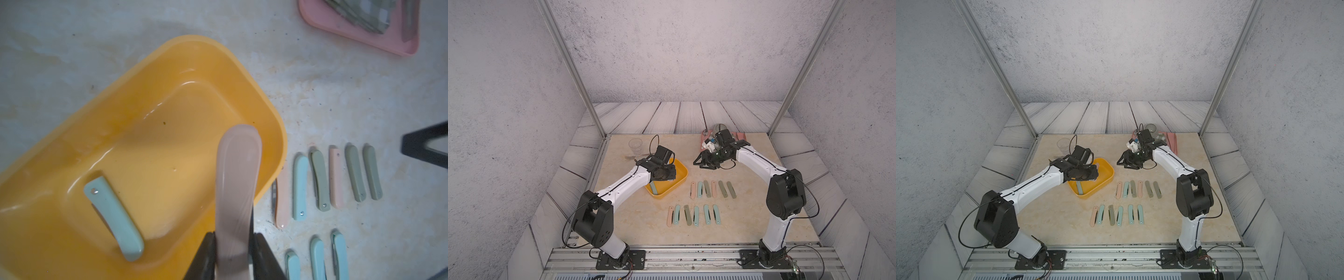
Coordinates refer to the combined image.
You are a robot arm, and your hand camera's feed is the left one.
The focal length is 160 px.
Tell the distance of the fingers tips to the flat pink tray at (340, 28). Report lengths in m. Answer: Approximately 0.370m.
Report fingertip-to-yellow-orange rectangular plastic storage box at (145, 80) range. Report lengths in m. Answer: Something like 0.149m.
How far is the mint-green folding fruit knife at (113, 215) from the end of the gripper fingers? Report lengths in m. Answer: Something like 0.147m.
